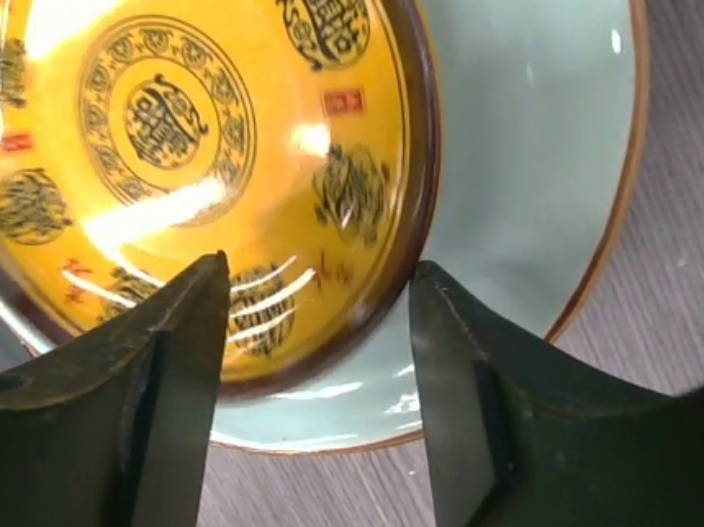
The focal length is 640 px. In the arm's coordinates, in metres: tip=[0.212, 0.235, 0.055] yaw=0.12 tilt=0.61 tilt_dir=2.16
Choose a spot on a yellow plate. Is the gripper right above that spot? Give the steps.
Yellow plate: at (169, 53)
Spot straight below the gripper: (327, 256)
Gap right in the image: about -0.044 m
Gap up in the image: about 0.047 m
Image right, in the arm's axes = (cos(yaw), sin(yaw)) = (cos(0.12), sin(0.12)) = (0.993, 0.120)
Image up, in the arm's axes = (-sin(yaw), cos(yaw)) = (-0.120, 0.993)
Move = gap right * image right + gap up * image up = -0.044 * (0.993, 0.120) + 0.047 * (-0.120, 0.993) = (-0.049, 0.041) m
Target = tip + move = (0.212, 0.235) + (-0.049, 0.041) = (0.163, 0.276) m
Length of the move = sqrt((-0.049)^2 + 0.041^2) = 0.064 m
Lined up (within 0.02 m)? 0.064 >= 0.02, so no
